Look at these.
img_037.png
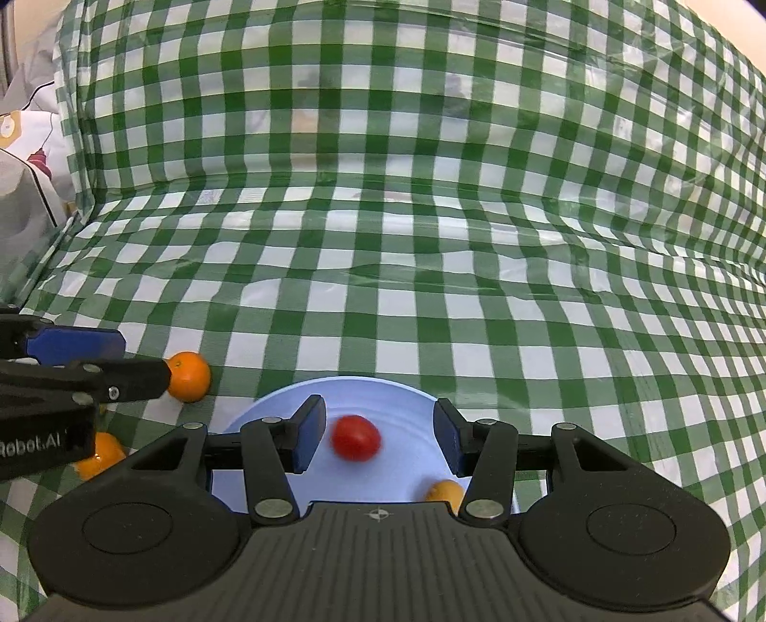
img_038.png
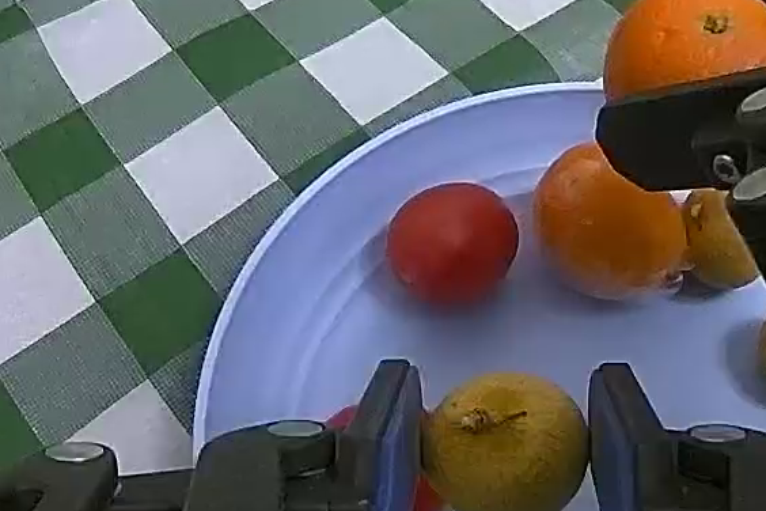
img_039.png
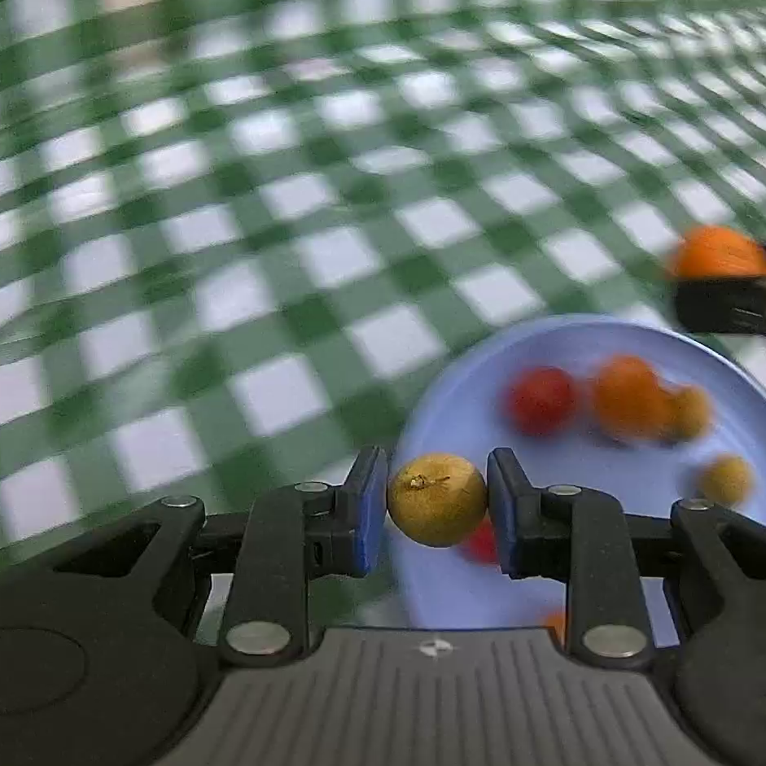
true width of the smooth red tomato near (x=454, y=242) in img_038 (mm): 34
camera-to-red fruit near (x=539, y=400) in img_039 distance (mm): 258
